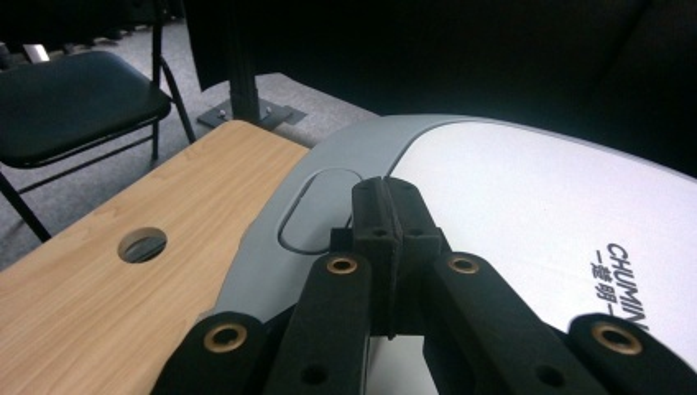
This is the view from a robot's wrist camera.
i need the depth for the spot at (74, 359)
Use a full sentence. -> In camera coordinates, the spot at (74, 359) has a depth of 30.4 cm.
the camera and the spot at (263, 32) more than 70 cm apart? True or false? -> true
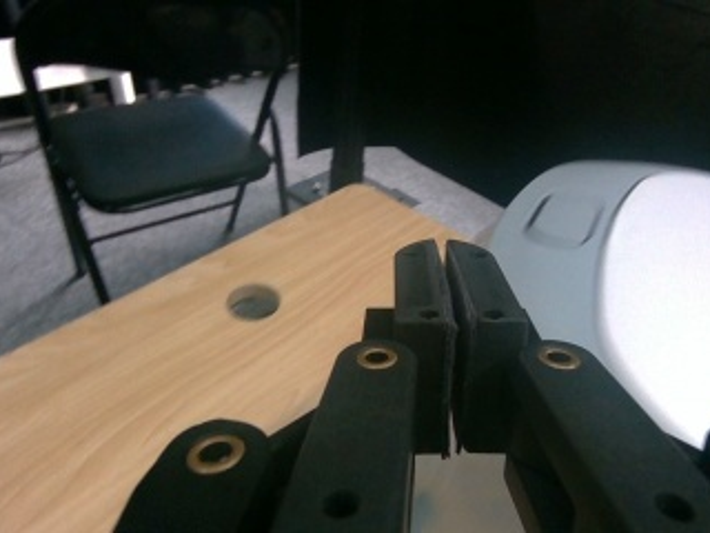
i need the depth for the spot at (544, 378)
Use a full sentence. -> In camera coordinates, the spot at (544, 378) has a depth of 6.6 cm.
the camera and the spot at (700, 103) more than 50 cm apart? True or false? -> true
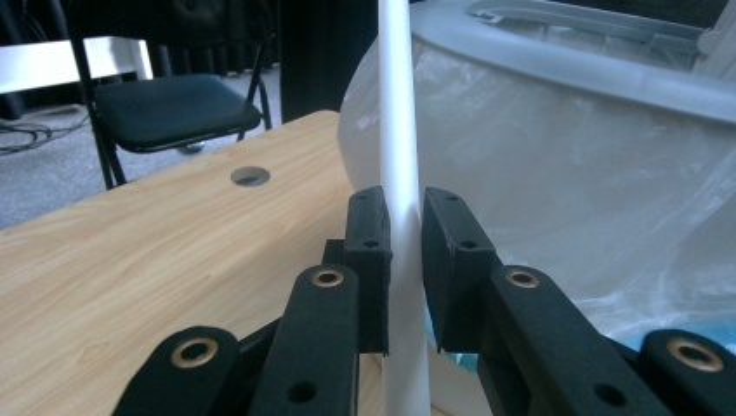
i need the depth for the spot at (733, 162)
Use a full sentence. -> In camera coordinates, the spot at (733, 162) has a depth of 11.4 cm.
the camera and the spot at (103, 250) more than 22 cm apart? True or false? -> true
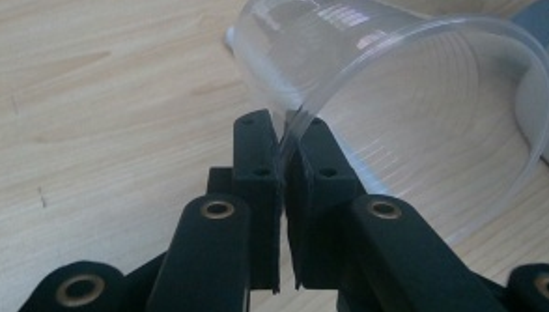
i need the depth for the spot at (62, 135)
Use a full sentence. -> In camera coordinates, the spot at (62, 135) has a depth of 21.1 cm.
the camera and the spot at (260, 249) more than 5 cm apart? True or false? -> true
